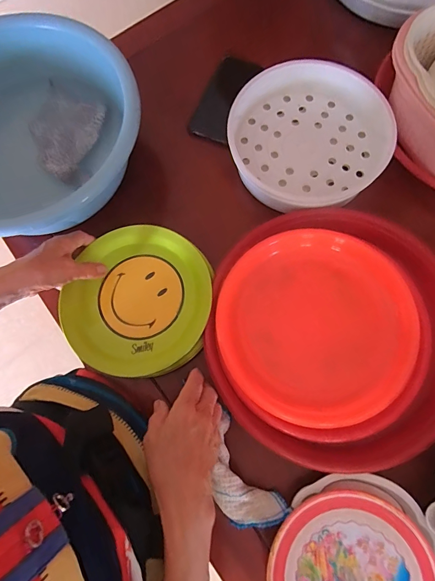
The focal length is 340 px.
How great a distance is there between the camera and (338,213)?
1.531ft

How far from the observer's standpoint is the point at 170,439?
31.6cm

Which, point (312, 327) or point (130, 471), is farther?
point (312, 327)

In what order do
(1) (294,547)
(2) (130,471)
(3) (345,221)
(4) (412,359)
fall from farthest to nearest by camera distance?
(3) (345,221), (4) (412,359), (1) (294,547), (2) (130,471)

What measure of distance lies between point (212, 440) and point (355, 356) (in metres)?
0.204

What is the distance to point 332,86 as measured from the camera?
512mm

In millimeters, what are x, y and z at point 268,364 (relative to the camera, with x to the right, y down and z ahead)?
(63, 92, 428)

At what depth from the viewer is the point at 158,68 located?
2.058ft

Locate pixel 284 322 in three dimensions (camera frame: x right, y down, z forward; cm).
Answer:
(8.7, 4.1, 44.5)

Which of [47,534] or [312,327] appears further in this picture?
[312,327]

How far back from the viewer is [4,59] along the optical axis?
49.2 centimetres

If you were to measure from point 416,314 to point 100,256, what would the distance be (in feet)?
1.355

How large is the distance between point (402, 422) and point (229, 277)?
0.265 metres

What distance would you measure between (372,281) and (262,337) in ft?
0.510

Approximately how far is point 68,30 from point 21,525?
580 millimetres

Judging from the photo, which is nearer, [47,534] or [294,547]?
[47,534]

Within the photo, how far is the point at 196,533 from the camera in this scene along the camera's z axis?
284mm

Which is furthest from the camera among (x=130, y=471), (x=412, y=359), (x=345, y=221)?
(x=345, y=221)

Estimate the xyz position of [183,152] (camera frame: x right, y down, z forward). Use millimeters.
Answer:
(-54, -218, 545)

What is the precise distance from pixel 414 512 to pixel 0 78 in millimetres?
778

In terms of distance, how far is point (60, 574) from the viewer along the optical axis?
206 millimetres

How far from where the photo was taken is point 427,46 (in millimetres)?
466

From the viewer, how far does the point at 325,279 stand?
44.5cm
